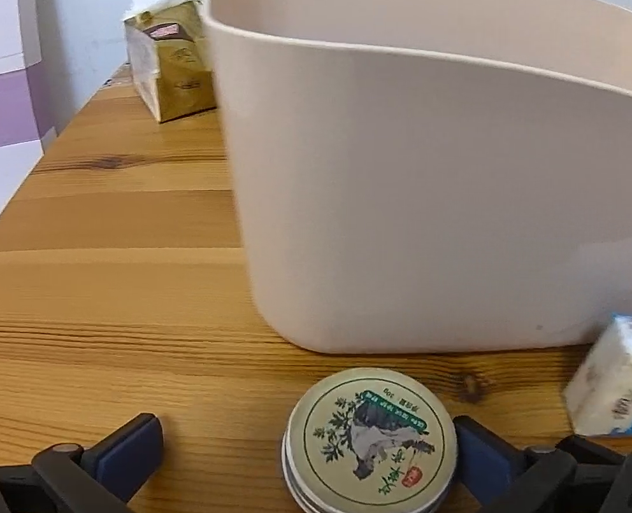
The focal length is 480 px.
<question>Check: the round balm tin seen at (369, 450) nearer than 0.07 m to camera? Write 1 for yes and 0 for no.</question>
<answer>0</answer>
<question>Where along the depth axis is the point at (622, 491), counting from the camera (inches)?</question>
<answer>2.7 in</answer>
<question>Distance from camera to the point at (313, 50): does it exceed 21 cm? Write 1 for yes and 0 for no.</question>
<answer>0</answer>
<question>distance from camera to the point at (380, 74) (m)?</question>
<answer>0.089 m</answer>
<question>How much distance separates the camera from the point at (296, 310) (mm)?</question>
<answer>152 mm</answer>
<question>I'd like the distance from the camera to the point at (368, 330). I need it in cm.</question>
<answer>15.7 cm</answer>
